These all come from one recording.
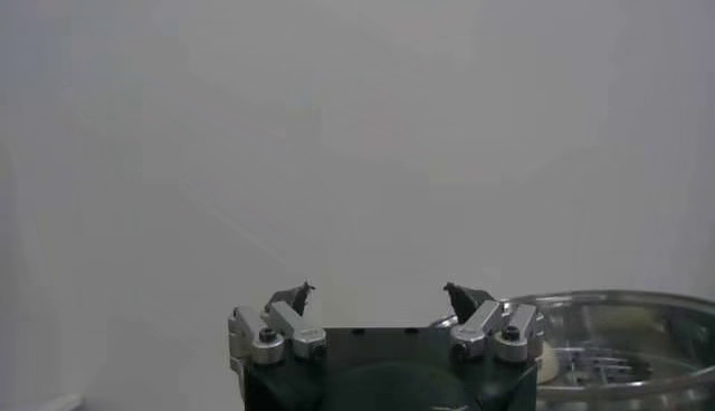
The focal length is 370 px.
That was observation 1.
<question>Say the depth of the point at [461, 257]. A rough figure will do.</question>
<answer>0.67m</answer>
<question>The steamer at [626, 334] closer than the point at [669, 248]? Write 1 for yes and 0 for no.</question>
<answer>1</answer>
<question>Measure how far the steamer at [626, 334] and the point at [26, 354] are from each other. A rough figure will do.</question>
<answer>0.98m</answer>
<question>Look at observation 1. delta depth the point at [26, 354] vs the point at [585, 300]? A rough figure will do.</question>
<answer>0.24m</answer>
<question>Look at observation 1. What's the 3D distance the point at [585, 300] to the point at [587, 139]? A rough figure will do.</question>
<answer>0.36m</answer>
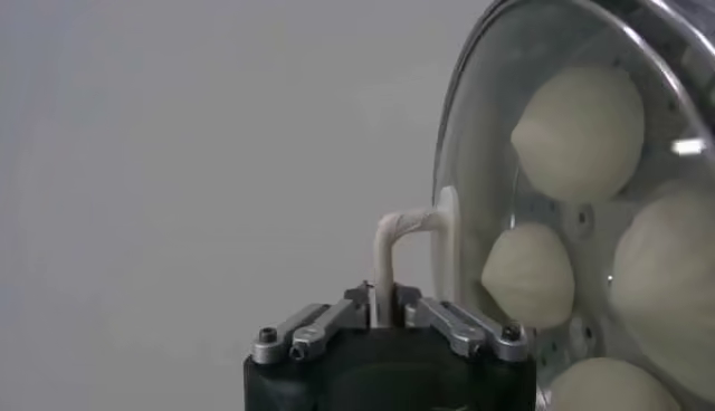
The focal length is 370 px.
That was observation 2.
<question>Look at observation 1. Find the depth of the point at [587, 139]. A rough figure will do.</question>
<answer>0.67m</answer>
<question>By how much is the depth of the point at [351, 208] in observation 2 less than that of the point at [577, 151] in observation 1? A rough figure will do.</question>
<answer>0.19m</answer>
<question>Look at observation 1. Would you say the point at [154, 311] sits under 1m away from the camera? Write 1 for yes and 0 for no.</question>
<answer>1</answer>
